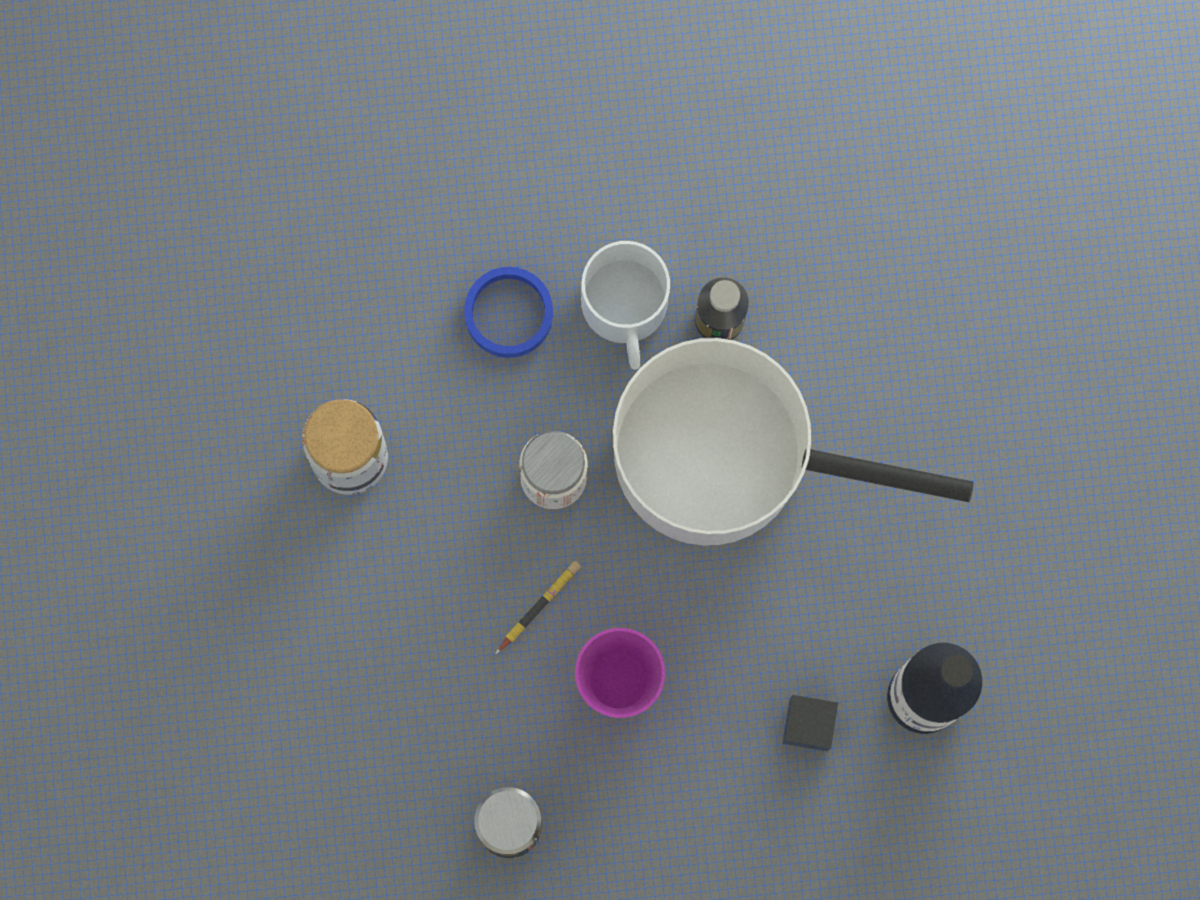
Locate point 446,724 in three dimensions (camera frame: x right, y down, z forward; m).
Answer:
(-0.158, 0.282, 3.530)

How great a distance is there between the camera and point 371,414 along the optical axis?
3449mm

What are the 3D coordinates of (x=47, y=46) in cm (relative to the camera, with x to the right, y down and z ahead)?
(-58.5, -42.7, 363.5)

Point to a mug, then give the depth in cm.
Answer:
(625, 294), 359.7 cm

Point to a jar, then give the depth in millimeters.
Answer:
(553, 469), 3464 millimeters

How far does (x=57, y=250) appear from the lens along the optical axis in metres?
3.60

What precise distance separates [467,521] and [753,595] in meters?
0.31

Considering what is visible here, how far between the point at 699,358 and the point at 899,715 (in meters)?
0.42

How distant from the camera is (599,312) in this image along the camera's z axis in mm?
3594

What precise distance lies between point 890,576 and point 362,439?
571 millimetres

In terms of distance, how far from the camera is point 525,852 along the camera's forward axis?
11.385ft

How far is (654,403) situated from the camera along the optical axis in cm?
358.0

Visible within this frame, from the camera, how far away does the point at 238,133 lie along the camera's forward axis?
11.887ft

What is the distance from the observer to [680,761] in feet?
11.57

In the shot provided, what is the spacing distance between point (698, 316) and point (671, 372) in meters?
0.08

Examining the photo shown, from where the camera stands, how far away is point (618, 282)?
359.9cm
